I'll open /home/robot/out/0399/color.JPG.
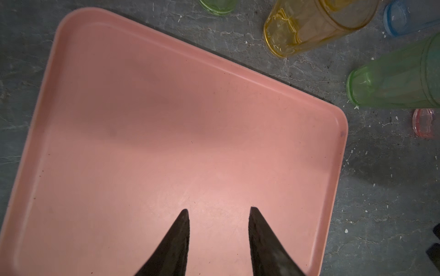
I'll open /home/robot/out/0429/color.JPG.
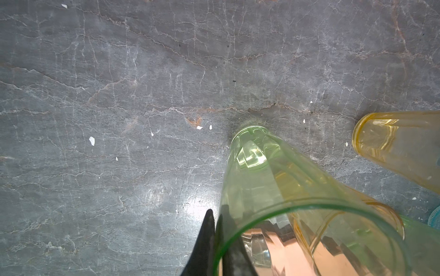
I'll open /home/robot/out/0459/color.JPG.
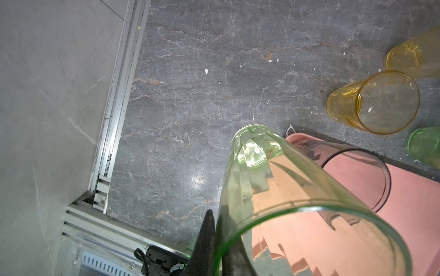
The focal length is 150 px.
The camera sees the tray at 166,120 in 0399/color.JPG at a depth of 0.183 m.
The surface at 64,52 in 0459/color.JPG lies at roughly 0.270 m from the camera.
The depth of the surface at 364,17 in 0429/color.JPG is 0.188 m.
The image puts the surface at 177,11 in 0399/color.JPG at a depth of 0.184 m.
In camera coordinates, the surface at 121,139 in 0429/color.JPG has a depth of 0.189 m.
